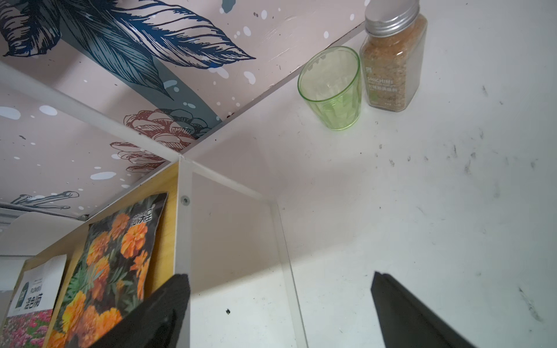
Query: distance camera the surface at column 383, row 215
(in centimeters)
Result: Maybe 22.2 cm.
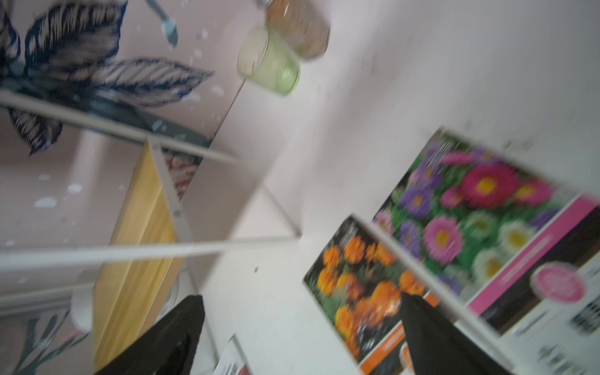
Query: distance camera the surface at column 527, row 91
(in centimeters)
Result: Maybe 17.9 cm.
